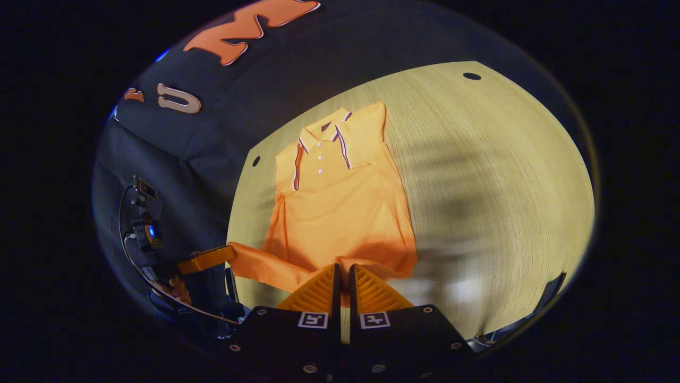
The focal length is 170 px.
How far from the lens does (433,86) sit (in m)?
0.295

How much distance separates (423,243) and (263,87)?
25.11 inches

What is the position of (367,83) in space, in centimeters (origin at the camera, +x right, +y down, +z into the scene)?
(8.9, -42.5, 44.5)

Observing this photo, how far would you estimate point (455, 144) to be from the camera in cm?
22.1

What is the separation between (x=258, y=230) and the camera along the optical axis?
40.3 cm

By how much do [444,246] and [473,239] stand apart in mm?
40

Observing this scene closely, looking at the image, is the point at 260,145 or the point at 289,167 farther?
the point at 260,145

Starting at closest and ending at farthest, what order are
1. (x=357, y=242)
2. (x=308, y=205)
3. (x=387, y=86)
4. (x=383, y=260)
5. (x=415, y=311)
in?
(x=415, y=311), (x=383, y=260), (x=357, y=242), (x=308, y=205), (x=387, y=86)

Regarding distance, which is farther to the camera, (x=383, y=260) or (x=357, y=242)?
(x=357, y=242)

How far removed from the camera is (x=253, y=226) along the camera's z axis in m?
0.426

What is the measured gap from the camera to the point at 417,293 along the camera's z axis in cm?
16.9

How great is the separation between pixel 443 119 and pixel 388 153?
141 millimetres

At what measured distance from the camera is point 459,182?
0.653ft

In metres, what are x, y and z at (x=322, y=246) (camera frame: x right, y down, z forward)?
(-0.032, 0.094, 0.275)

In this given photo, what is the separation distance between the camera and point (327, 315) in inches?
2.56

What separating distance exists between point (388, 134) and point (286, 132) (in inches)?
16.67

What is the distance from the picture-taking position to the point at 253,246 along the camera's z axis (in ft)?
1.284

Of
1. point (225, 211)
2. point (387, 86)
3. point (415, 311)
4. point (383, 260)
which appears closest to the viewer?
point (415, 311)

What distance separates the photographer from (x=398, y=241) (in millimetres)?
213

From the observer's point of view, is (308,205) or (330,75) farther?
(330,75)

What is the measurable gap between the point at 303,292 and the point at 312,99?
0.626 metres

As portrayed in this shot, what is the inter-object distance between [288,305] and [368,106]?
0.458m

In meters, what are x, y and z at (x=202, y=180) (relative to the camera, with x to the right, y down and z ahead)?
(-0.768, -0.099, 0.709)
